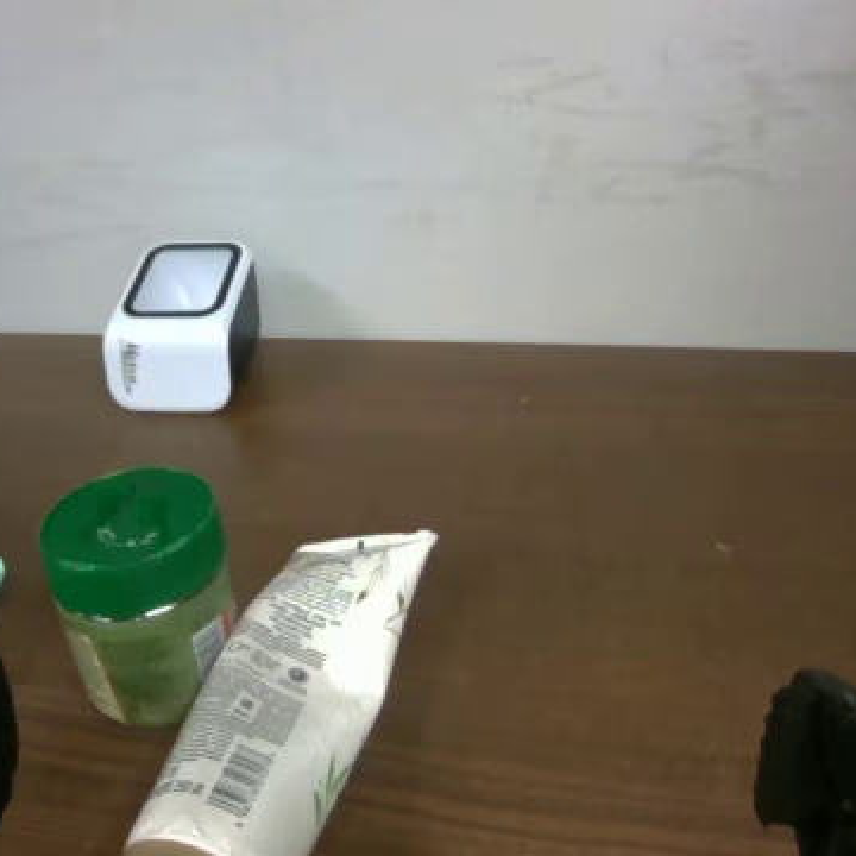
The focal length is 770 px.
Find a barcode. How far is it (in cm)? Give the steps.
Pixel: (248, 764)
Edge pixels: (225, 809), (254, 752)
Span in pixels = sqrt((254 - 225)**2 + (809 - 752)**2) = 64 px
Real span ~ 2.0 cm
Depth = focal length * real span / span in pixels = 770 * 2.0 / 64 = 24.1 cm
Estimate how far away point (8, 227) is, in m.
0.655
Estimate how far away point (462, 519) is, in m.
0.422
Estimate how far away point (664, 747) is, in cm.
28.7
